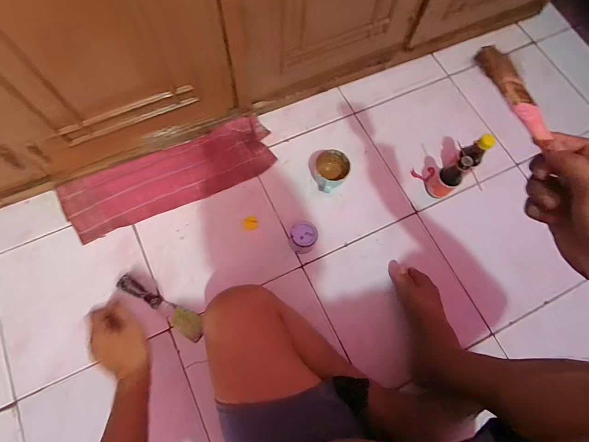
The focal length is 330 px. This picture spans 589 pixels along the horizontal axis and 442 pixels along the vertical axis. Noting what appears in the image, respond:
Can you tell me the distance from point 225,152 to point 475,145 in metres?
0.563

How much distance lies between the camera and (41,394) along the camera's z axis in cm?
62.9

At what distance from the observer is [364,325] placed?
0.679m

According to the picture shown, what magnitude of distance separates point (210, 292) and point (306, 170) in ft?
1.182

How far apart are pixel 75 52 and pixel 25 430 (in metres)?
0.693

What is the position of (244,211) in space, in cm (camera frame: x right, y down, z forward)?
(-11.5, -2.1, 75.6)

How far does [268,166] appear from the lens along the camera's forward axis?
79.3cm

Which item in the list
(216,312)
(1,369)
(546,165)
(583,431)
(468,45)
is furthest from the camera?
(468,45)

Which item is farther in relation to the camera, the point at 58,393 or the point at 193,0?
the point at 58,393

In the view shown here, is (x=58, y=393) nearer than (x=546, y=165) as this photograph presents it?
No

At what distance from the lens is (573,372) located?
395 mm

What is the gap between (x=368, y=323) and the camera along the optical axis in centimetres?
67.8

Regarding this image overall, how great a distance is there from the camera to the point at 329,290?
718 millimetres

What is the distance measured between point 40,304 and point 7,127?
1.163 ft

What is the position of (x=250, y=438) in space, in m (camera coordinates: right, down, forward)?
(-0.070, 0.344, 0.510)

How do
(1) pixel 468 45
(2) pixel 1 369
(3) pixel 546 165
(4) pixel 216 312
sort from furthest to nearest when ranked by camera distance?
(1) pixel 468 45, (2) pixel 1 369, (4) pixel 216 312, (3) pixel 546 165

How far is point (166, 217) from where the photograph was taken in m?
0.748

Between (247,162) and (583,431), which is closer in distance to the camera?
(583,431)

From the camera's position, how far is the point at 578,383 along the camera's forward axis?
1.264 feet

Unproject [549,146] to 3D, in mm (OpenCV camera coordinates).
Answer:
(249, -72, 325)

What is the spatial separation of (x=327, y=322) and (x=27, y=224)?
700 millimetres

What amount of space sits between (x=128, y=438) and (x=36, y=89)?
0.564 metres

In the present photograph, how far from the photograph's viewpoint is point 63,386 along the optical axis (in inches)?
25.41
